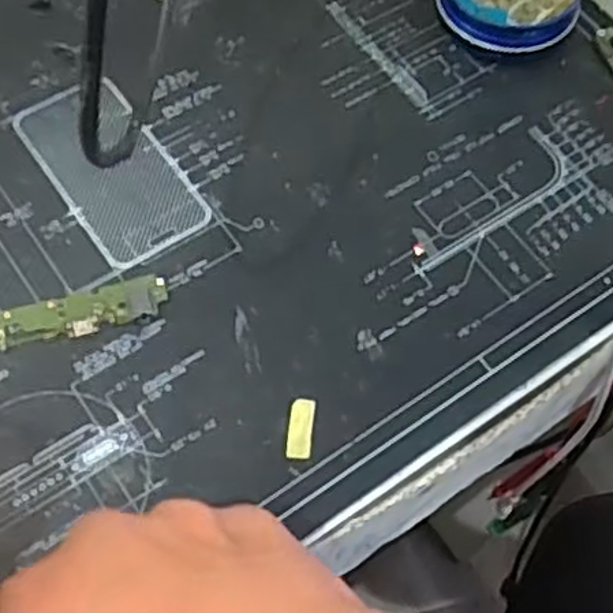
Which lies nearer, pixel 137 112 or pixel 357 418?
pixel 357 418

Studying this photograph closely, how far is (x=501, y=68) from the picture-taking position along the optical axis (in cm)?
39.7

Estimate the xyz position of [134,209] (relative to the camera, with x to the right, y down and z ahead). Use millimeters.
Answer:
(-69, -39, 356)

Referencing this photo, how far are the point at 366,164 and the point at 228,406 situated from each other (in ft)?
0.402

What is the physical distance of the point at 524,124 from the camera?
382 mm

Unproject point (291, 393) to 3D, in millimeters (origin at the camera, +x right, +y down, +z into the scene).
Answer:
(-6, 32, 321)

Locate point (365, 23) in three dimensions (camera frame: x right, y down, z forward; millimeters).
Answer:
(27, -130, 408)

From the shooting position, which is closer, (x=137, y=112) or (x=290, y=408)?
(x=290, y=408)

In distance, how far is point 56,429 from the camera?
31.1cm

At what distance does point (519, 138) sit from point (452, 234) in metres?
0.059

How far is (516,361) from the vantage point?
1.078ft

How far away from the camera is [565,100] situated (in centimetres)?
38.9

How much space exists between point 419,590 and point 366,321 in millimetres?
813

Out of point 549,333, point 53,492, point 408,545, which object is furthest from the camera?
point 408,545

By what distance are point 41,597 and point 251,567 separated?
52 mm

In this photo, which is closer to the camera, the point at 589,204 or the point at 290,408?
the point at 290,408

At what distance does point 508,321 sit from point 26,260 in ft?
0.622

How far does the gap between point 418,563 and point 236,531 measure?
2.925 ft

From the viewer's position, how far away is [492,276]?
346 millimetres

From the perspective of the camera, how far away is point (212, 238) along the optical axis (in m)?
0.351

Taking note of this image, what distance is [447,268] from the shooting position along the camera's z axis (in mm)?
347

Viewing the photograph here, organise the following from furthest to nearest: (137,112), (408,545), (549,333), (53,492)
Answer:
(408,545)
(137,112)
(549,333)
(53,492)

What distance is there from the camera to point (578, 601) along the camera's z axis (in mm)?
568
